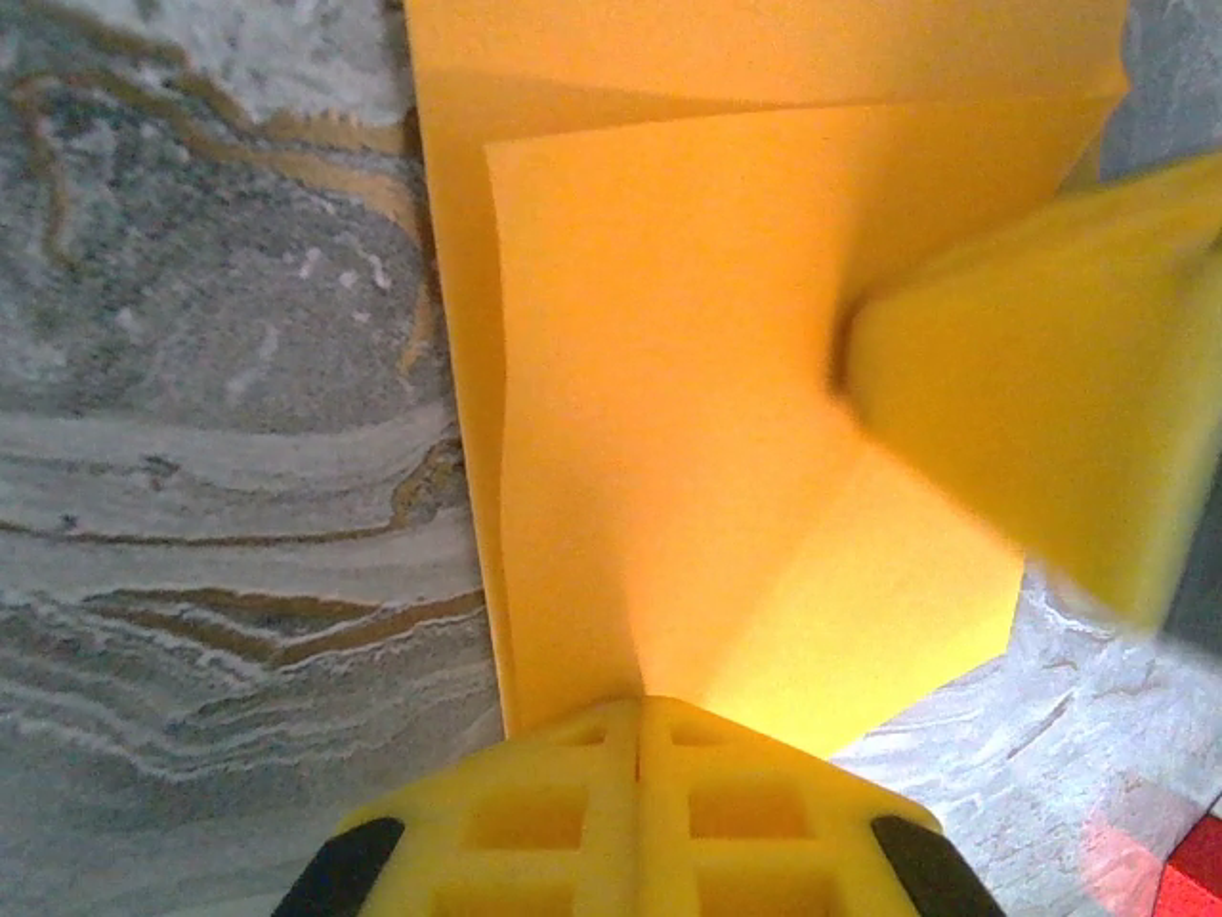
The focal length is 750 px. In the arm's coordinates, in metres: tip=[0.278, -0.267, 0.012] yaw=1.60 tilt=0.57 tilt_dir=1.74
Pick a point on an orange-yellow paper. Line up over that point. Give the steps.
Orange-yellow paper: at (707, 545)
Where the gripper would land: (628, 738)
Offset right in the picture ≈ 0.010 m
Offset up in the picture ≈ 0.026 m
Picture right, in the arm's axes = (cos(yaw), sin(yaw)) = (cos(1.60), sin(1.60)) = (-0.029, 1.000)
Picture up, in the arm's axes = (-sin(yaw), cos(yaw)) = (-1.000, -0.029)
Move = offset right × picture right + offset up × picture up = 0.010 × (-0.029, 1.000) + 0.026 × (-1.000, -0.029) = (-0.026, 0.009) m
Goal = tip + move = (0.278, -0.267) + (-0.026, 0.009) = (0.252, -0.258) m
Distance to move = √((-0.026)² + 0.009²) = 0.028 m
Lined up before the move (within 0.02 m)? 0.028 ≥ 0.02, so no
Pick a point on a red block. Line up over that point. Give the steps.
Red block: at (1194, 864)
Where the gripper would land: (628, 738)
Offset right in the picture ≈ 0.252 m
Offset up in the picture ≈ -0.178 m
Picture right, in the arm's axes = (cos(yaw), sin(yaw)) = (cos(1.60), sin(1.60)) = (-0.029, 1.000)
Picture up, in the arm's axes = (-sin(yaw), cos(yaw)) = (-1.000, -0.029)
Move = offset right × picture right + offset up × picture up = 0.252 × (-0.029, 1.000) + (-0.178) × (-1.000, -0.029) = (0.171, 0.257) m
Goal = tip + move = (0.278, -0.267) + (0.171, 0.257) = (0.449, -0.010) m
Distance to move = √(0.171² + 0.257²) = 0.309 m
Lined up before the move (within 0.02 m)? 0.309 ≥ 0.02, so no
